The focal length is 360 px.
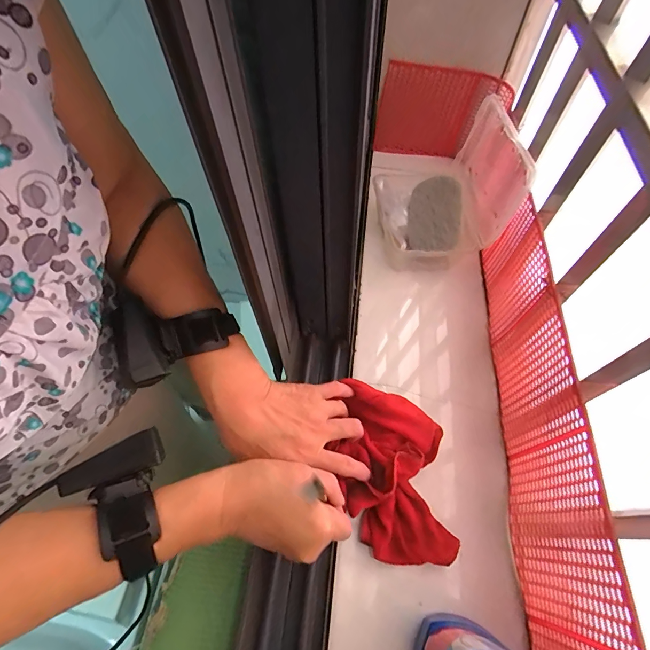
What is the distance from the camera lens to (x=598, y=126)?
35.9 centimetres

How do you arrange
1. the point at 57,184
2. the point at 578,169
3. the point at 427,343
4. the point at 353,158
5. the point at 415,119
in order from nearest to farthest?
the point at 57,184 → the point at 353,158 → the point at 578,169 → the point at 415,119 → the point at 427,343

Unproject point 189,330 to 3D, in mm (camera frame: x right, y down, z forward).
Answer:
(-114, 5, 306)

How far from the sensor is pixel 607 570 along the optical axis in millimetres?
266

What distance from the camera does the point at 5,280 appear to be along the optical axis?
186mm

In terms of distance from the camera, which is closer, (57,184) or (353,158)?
(57,184)

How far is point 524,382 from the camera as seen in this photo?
0.420 metres

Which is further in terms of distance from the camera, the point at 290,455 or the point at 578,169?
the point at 578,169

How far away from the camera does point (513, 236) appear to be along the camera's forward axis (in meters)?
0.508

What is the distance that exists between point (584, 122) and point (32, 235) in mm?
498

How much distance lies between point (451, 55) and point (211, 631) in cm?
91.3

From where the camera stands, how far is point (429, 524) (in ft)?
1.233

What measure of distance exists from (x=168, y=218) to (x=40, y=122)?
14.9cm

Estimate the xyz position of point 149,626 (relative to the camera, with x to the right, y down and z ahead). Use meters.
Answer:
(-0.187, 0.321, 0.386)

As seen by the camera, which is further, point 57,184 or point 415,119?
point 415,119

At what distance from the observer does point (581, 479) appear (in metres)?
0.304

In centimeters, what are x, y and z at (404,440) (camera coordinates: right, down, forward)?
(8.7, 12.6, 39.5)

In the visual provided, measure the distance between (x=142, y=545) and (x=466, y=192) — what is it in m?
0.614

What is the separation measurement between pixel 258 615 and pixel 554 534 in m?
0.282

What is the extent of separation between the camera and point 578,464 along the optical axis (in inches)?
12.27

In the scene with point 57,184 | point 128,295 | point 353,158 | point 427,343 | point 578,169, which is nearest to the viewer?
point 57,184

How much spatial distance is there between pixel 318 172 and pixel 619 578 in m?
0.360

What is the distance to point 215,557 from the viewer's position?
0.404 metres
